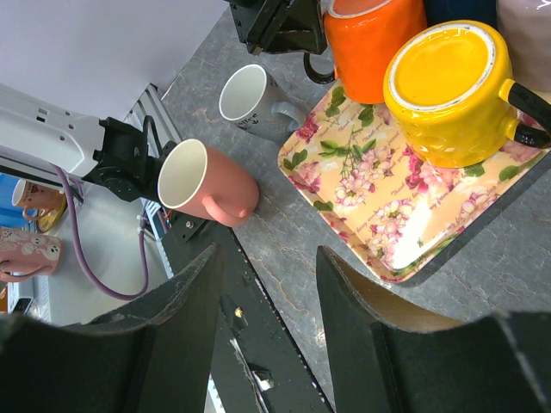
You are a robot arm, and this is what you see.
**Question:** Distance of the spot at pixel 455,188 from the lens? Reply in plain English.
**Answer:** The estimated depth of the spot at pixel 455,188 from the camera is 288 mm.

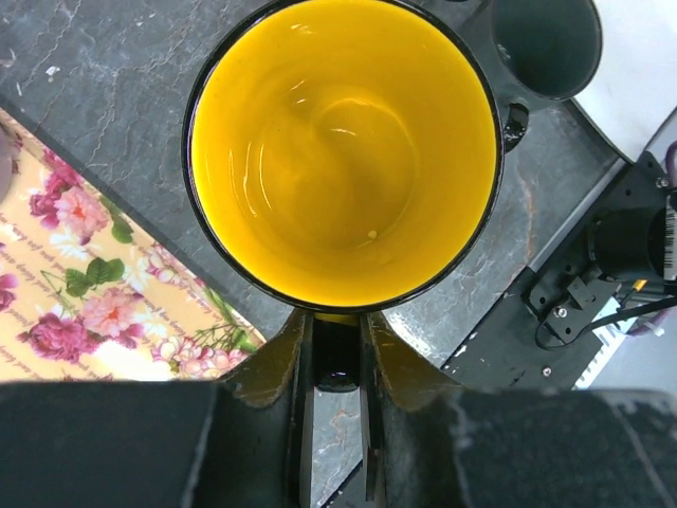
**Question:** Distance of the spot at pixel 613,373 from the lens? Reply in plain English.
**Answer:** The estimated depth of the spot at pixel 613,373 from the camera is 394 mm.

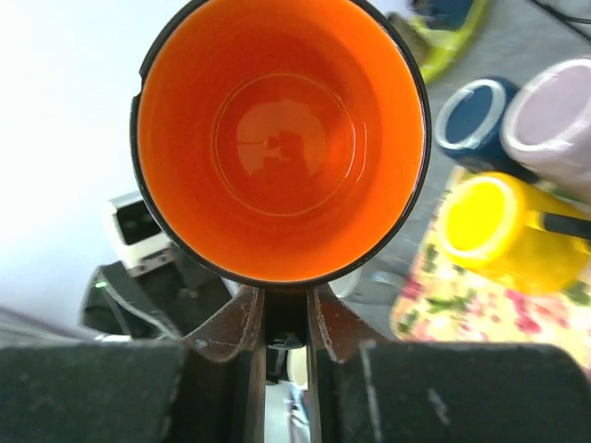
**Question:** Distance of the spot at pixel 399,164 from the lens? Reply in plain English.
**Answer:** The estimated depth of the spot at pixel 399,164 from the camera is 121 mm.

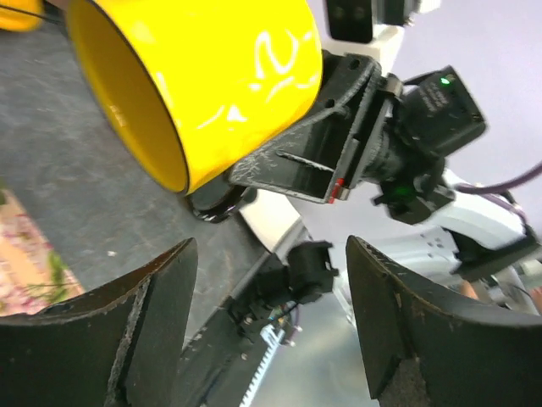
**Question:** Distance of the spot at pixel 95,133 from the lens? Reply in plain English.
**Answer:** The estimated depth of the spot at pixel 95,133 from the camera is 446 mm.

